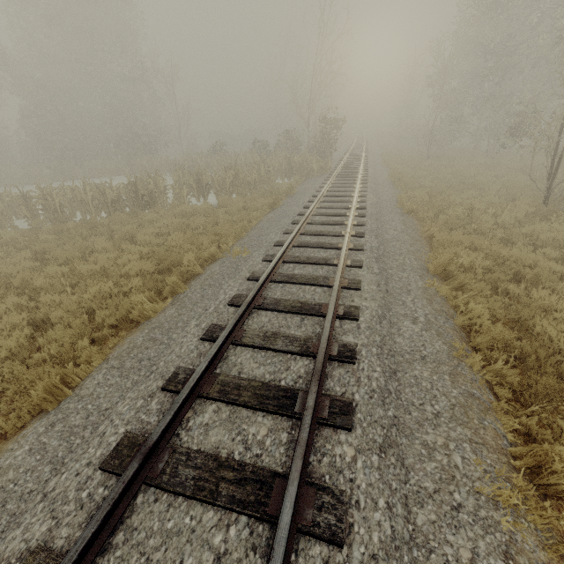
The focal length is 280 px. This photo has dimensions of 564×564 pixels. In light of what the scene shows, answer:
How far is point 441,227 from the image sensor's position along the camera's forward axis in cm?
938

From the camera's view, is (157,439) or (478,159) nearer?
(157,439)

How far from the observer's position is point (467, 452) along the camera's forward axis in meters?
3.06

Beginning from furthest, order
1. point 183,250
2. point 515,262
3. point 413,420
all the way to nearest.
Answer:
point 183,250 → point 515,262 → point 413,420

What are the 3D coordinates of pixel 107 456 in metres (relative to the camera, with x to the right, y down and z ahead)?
(-1.86, 1.86, 3.02)

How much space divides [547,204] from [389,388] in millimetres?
12011

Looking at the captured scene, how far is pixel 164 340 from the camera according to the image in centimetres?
496

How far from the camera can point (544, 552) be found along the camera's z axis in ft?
7.98

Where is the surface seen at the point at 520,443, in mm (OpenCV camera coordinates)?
(2987, 2026, 3533)

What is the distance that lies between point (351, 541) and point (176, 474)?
1.71 m

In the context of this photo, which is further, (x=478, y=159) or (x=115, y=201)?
(x=478, y=159)

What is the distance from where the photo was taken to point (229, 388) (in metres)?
3.72

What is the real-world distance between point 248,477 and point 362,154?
29880 millimetres

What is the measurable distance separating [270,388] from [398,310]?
9.93 feet

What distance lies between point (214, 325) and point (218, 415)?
5.80ft

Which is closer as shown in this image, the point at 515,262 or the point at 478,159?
the point at 515,262

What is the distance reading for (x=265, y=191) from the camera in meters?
16.1

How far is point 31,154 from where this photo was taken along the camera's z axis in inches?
1246

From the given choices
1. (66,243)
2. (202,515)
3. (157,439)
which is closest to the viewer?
(202,515)

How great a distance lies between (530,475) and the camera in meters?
3.09

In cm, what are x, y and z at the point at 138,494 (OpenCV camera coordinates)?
(-138, 206, 273)
